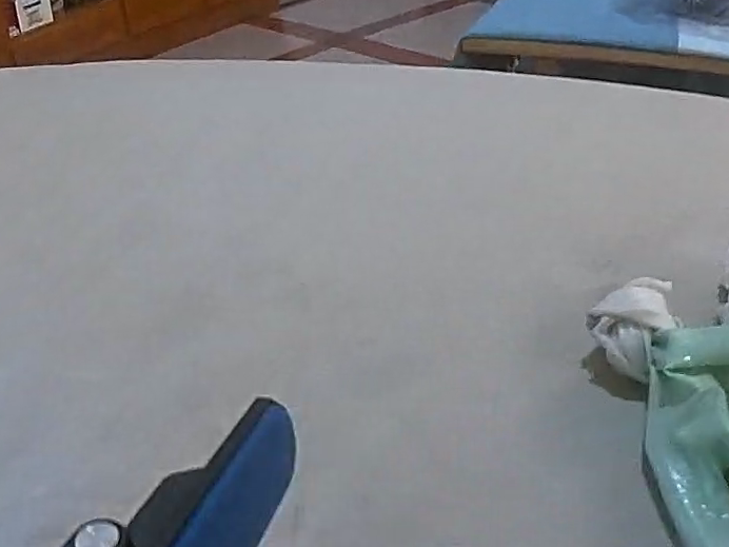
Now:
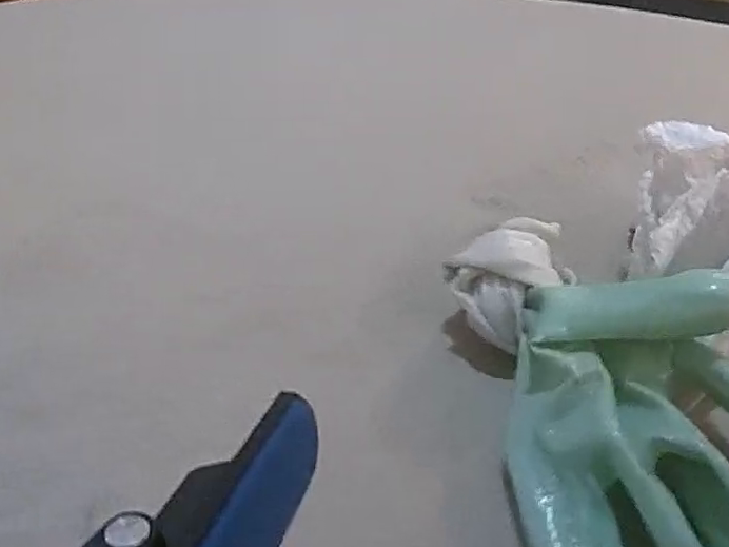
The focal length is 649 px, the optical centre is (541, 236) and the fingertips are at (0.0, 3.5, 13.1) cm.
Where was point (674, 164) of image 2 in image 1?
out of view
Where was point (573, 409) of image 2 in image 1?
[698, 414]
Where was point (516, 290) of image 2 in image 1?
[646, 332]
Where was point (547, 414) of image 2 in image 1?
[679, 419]
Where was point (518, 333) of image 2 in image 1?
[648, 364]
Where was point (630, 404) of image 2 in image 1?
out of view
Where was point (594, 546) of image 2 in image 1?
[717, 511]
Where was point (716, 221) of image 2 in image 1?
out of view
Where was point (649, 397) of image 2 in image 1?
out of view
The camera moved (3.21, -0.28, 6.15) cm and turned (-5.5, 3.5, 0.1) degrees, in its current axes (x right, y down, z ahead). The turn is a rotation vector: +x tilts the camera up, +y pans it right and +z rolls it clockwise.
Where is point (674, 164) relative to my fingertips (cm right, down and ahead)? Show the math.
Same point in image 1: out of view, so can't triangulate
Depth ≈ 20.0 cm
Right of the camera = (x - centre x) * depth / focal length = (674 - 541) * 20.0 / 649 = 4.1 cm
Down from the camera = (y - centre y) * depth / focal length = (164 - 236) * 20.0 / 649 = -2.2 cm
From the fingertips = (right, down, depth) - fingertips = (4.1, -2.2, 20.0) - (0.0, 3.5, 13.1) = (4.1, -5.7, 6.9) cm
Between the fingers? no
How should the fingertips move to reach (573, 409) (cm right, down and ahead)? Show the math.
Same point in image 1: (698, 414)
Lens distortion: too large to triangulate
Depth ≈ 15.5 cm
Right of the camera = (x - centre x) * depth / focal length = (573 - 541) * 15.5 / 649 = 0.8 cm
Down from the camera = (y - centre y) * depth / focal length = (409 - 236) * 15.5 / 649 = 4.1 cm
From the fingertips = (right, down, depth) - fingertips = (0.8, 4.1, 15.5) - (0.0, 3.5, 13.1) = (0.8, 0.6, 2.4) cm
Between the fingers? no
